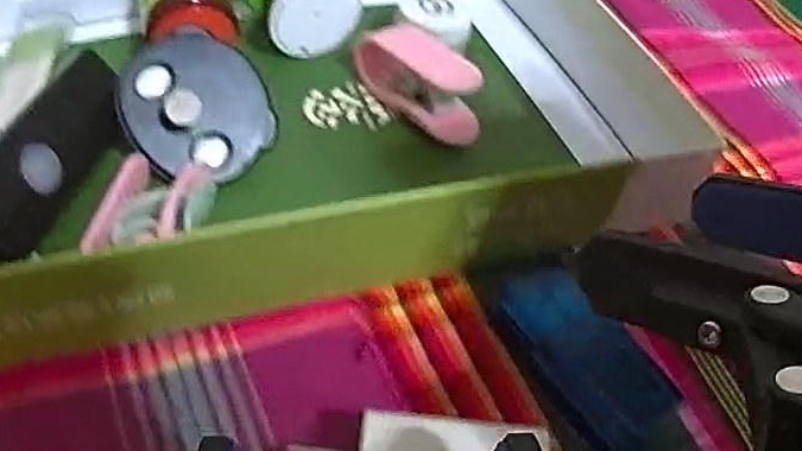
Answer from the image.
the pink clip at (412, 72) major axis length:
4 cm
the shallow green-floored white-walled tray distance to camera:
24 cm
the pink clip at (412, 72) z distance from camera:
22 cm
